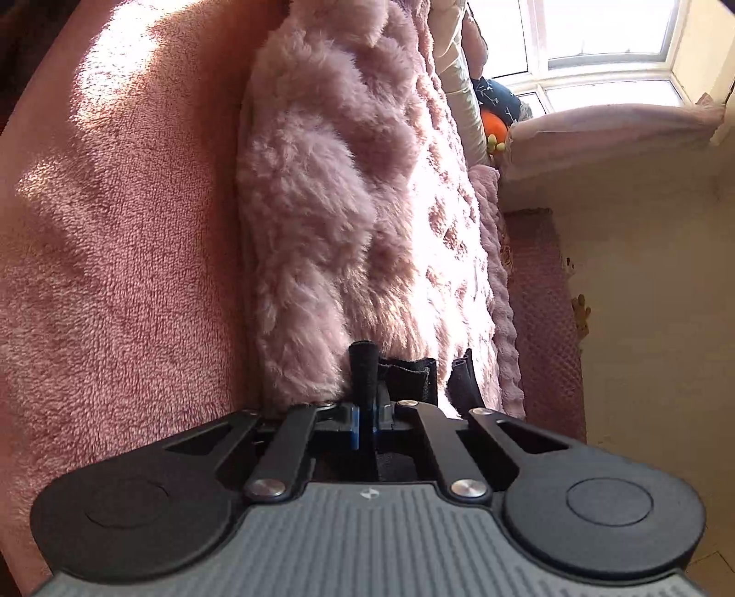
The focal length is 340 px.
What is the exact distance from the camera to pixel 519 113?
4.504 feet

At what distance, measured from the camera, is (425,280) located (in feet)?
0.718

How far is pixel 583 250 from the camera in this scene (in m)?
2.208

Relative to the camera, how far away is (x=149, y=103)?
9.7 cm

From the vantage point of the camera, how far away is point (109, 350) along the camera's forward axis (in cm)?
7.8

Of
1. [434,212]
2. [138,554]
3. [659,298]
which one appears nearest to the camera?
[138,554]

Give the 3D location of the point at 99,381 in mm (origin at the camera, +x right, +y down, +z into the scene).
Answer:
(-76, 21, 73)

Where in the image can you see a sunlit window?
[597, 46]

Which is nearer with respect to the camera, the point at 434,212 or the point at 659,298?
the point at 434,212

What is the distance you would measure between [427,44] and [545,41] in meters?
1.566

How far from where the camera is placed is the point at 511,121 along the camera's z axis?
1.386 metres

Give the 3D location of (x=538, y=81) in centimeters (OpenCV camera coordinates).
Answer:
(111.0, -147.6, 169.1)

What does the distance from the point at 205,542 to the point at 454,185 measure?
0.465 meters

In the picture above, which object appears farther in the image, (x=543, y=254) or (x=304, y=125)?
(x=543, y=254)

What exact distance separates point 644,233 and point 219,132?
2.934m

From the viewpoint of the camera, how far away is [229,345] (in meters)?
0.123

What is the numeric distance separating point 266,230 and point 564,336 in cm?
231.3

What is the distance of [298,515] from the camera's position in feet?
0.174
